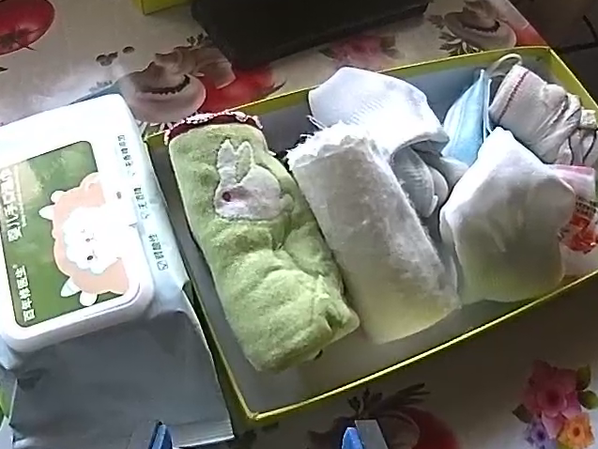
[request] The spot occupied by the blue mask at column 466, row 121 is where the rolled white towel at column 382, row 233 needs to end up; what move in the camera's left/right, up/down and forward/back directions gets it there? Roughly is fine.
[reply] Right: 7 cm, then up: 7 cm, then forward: 6 cm.
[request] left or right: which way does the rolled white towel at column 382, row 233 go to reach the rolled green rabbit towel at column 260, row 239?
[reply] Left.
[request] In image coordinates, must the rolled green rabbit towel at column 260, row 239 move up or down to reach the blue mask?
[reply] Up.
